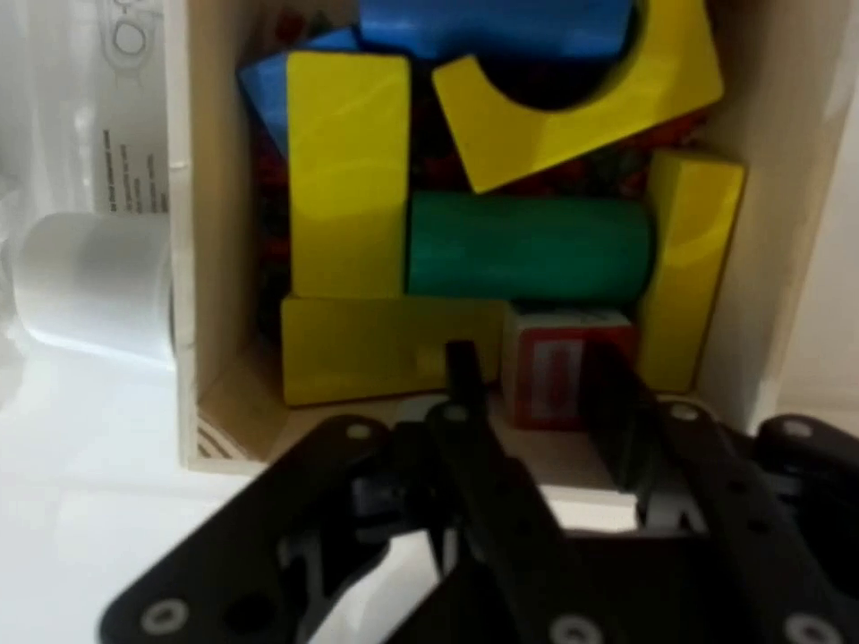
Operator: If someone at the camera is told to take the leftmost of the two, which do they pick, the white roll or the yellow arch?
Robot: the white roll
Operator: Which image half, left or right, should the arm drop a lid in so it is on the other side from the white roll?
Robot: right
